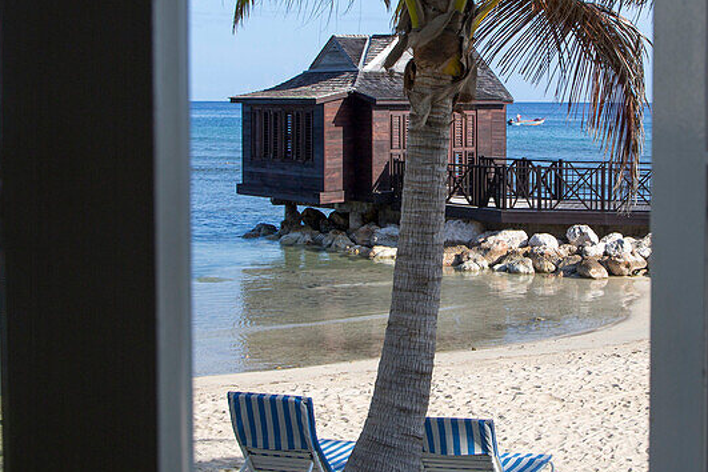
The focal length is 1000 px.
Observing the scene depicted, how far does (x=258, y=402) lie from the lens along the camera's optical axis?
801 cm

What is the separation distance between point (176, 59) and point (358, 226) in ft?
103

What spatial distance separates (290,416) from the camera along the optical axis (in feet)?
26.1

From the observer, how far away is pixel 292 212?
3569cm

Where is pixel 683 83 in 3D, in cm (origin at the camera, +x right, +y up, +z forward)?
(25, 12, 74)

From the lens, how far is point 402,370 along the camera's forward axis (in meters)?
6.77

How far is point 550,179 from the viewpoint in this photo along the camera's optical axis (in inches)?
1040

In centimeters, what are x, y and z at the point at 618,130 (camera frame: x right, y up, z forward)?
(227, 91, 842)

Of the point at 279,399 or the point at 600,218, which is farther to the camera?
the point at 600,218

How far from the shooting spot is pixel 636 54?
27.1 feet

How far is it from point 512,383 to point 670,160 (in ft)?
44.1

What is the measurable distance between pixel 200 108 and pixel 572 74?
73963mm

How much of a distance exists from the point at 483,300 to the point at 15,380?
2247cm

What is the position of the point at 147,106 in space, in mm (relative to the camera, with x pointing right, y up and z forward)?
(-121, 78, 613)

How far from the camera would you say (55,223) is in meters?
0.63

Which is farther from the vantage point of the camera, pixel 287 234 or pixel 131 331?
pixel 287 234

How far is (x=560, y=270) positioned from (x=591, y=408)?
12951 mm

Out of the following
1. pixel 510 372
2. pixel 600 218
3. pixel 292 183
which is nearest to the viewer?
pixel 510 372

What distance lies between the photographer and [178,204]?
2.08 ft

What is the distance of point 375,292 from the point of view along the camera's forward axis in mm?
25114

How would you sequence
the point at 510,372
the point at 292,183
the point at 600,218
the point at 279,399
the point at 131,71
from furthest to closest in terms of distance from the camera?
the point at 292,183
the point at 600,218
the point at 510,372
the point at 279,399
the point at 131,71

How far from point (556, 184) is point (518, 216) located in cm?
135

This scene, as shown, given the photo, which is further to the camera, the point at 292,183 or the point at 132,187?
the point at 292,183
